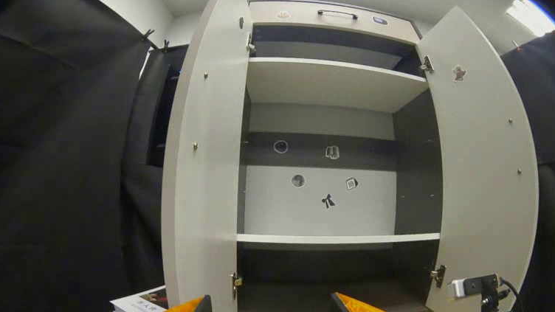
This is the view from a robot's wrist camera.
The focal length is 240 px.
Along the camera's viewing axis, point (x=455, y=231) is 344 millimeters out.
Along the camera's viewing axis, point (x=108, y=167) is 721 millimeters out.
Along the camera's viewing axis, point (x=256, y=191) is 689 millimeters out.
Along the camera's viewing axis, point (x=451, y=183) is 390 millimeters out.
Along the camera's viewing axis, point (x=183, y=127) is 197 millimeters out.
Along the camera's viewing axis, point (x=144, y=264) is 744 millimeters out.
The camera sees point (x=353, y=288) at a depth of 520 millimeters.
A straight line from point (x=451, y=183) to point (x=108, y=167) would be 1041 millimeters long.
